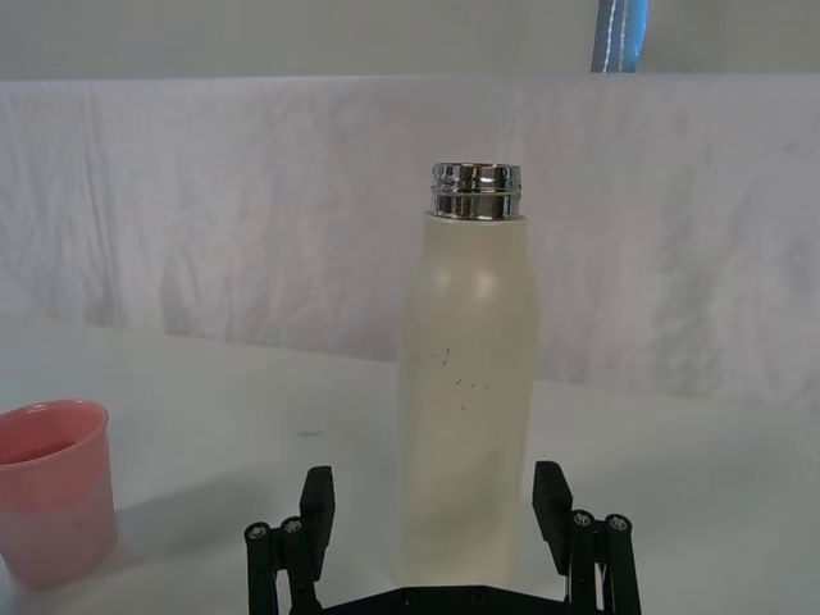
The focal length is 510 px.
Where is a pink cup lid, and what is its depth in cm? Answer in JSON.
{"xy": [51, 487], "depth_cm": 25.3}
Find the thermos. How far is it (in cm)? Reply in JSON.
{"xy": [470, 399], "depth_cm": 23.5}
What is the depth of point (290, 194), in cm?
61.2
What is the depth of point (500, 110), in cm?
52.5
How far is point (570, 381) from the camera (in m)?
0.591
